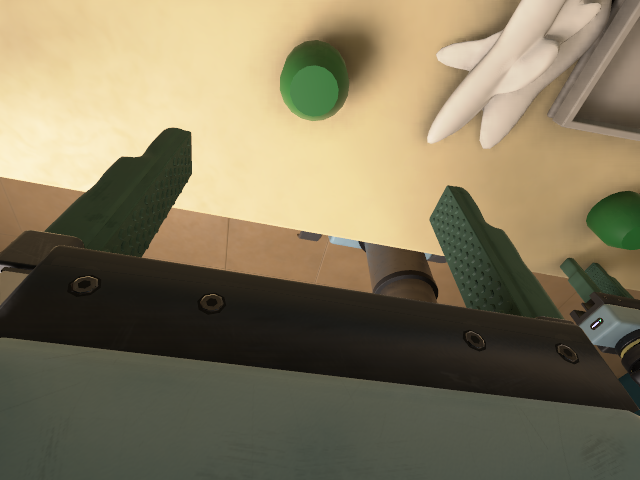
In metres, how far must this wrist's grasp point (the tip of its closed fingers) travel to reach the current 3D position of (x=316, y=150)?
0.258

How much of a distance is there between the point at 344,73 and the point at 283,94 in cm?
6.0

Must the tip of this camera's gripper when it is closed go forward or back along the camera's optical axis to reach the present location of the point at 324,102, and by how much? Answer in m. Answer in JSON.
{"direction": "forward", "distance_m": 0.161}

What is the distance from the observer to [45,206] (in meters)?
1.433

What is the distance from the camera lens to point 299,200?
0.440 meters

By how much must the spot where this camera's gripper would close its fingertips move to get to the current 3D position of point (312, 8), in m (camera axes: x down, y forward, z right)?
(-0.184, 0.159, -0.007)

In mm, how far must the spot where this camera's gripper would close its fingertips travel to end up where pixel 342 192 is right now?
286

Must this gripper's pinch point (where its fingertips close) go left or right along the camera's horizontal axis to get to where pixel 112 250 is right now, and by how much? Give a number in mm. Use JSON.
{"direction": "left", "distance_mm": 53}

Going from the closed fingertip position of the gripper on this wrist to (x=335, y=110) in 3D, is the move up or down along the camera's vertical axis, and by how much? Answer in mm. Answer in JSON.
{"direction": "up", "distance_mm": 98}

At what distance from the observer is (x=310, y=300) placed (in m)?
0.065

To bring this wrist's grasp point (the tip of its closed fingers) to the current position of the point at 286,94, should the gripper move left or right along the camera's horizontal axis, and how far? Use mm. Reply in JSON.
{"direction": "left", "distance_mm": 31}

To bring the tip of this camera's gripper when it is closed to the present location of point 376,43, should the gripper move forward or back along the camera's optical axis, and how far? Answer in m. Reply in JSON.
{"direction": "forward", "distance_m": 0.176}

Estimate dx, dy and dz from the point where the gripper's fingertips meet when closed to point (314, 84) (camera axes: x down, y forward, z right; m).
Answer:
(-0.111, 0.151, -0.005)

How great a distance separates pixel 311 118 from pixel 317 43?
0.065 meters

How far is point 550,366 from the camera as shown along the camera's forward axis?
2.58 inches

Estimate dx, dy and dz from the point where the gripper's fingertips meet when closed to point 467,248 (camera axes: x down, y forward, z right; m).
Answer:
(0.030, -0.023, 0.055)

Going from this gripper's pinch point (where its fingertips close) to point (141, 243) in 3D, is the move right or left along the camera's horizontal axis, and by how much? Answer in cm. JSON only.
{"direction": "left", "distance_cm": 5.5}

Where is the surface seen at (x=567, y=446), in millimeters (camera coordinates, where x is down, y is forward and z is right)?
(32, 53, 39)

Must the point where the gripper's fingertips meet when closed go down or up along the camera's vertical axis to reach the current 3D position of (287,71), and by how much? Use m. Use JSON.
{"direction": "up", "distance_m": 0.124}

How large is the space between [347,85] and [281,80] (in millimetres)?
61
